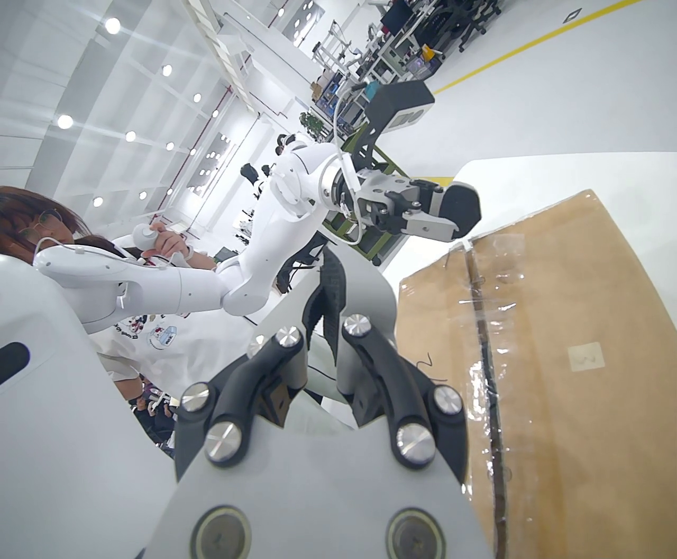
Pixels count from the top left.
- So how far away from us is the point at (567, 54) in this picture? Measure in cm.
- It's about 145.8 cm away.
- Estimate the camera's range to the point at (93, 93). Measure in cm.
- 352.6 cm or so.
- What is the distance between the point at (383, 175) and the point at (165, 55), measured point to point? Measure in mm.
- Straight line: 6078 mm.
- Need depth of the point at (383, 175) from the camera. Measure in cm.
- The point at (383, 175) sits about 30.8 cm away.
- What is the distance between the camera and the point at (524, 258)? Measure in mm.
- It's roughly 237 mm from the lens.
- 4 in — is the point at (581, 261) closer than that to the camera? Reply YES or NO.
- NO
